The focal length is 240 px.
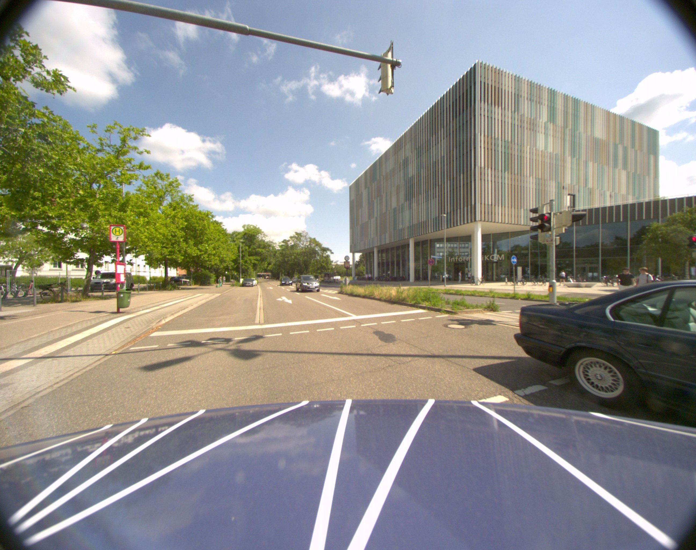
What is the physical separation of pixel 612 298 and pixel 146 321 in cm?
1120

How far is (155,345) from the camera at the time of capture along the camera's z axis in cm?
631

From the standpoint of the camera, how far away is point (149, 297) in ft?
54.8

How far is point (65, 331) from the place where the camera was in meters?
6.83

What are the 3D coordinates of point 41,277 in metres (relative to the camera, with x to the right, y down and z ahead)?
(-37.59, 0.02, 29.85)

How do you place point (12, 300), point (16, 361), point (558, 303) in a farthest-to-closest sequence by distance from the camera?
point (12, 300), point (16, 361), point (558, 303)

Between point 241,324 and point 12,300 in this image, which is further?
point 12,300

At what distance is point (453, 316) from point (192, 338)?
8.37 metres

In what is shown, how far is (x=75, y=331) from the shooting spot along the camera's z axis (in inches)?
271

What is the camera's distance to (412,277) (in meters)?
44.6

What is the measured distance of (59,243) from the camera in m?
12.1

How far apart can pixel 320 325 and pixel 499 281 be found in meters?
40.0

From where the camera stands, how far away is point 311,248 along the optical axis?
76.3 m

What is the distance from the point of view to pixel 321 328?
26.0ft

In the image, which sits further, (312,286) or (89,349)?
(312,286)

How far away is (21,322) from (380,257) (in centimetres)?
5956

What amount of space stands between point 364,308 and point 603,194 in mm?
51484

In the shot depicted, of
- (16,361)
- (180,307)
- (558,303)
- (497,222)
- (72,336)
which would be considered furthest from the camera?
(497,222)

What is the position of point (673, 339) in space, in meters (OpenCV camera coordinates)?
(3.65, 0.69, 2.75)

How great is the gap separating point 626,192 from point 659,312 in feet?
203

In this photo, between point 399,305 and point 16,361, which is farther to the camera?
point 399,305

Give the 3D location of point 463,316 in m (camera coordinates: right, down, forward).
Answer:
(4.12, 1.41, 8.85)

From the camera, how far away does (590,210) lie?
109 ft
